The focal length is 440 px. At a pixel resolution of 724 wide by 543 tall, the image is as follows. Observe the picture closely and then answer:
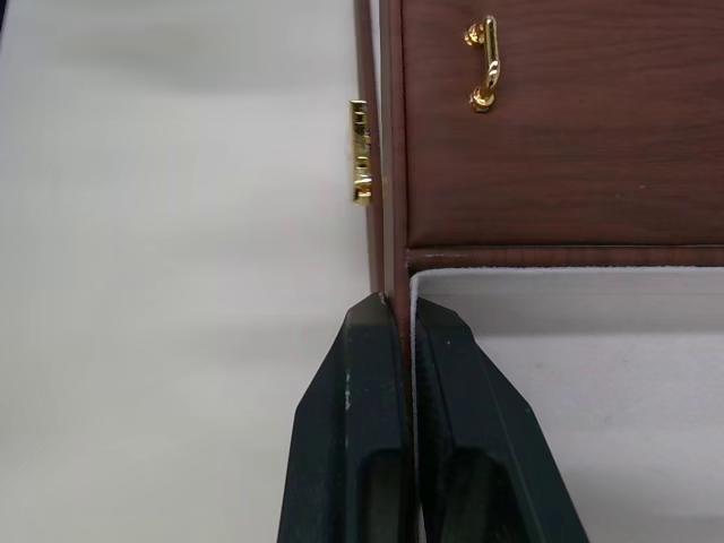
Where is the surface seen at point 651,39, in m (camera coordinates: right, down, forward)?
(0.062, -0.049, 0.092)

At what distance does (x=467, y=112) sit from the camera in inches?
3.37

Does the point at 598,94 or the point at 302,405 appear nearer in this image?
the point at 302,405

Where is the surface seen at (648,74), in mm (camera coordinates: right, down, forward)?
(60, -41, 91)

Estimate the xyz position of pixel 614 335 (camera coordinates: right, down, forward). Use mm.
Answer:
(57, 14, 98)

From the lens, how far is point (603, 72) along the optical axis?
9.0cm

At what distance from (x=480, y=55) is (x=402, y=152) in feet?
0.09

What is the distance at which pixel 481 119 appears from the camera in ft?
0.28

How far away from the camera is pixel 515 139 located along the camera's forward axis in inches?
3.37

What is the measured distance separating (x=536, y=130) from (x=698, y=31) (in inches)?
1.74

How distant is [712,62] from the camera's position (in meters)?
0.09

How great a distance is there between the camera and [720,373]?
0.10 m

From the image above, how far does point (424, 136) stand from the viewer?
3.32 inches

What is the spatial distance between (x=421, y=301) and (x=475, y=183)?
2.5cm

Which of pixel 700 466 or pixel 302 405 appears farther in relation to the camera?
pixel 700 466

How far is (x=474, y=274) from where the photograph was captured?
0.08m

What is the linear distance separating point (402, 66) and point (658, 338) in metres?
0.08

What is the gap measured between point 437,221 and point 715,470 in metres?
0.09

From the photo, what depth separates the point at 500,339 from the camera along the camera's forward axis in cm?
10.1
